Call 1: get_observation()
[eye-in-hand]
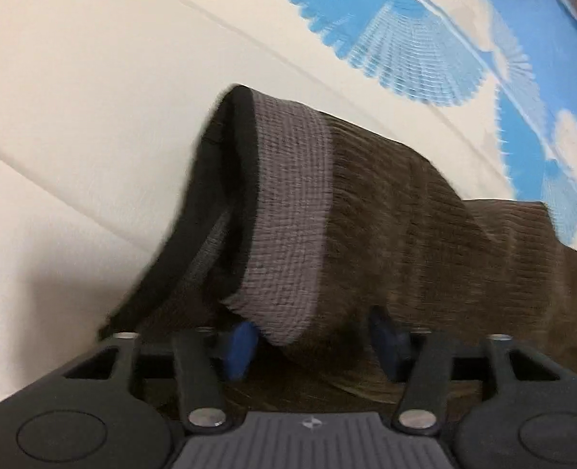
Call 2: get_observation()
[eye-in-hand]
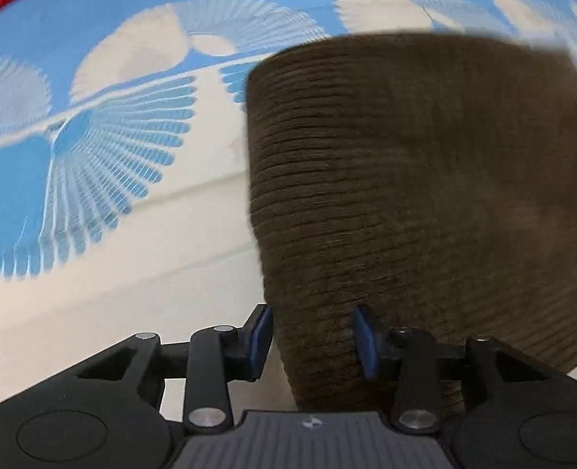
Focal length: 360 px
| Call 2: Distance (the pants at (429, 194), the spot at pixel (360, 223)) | 45 millimeters |
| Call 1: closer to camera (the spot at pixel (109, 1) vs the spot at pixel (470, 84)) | The spot at pixel (109, 1) |
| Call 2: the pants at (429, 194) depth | 176 millimeters |
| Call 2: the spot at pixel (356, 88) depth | 184 millimeters |
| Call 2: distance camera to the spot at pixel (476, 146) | 193 millimeters |
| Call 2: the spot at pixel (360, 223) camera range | 162 millimeters |
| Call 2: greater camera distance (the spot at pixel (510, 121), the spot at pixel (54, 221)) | The spot at pixel (54, 221) |
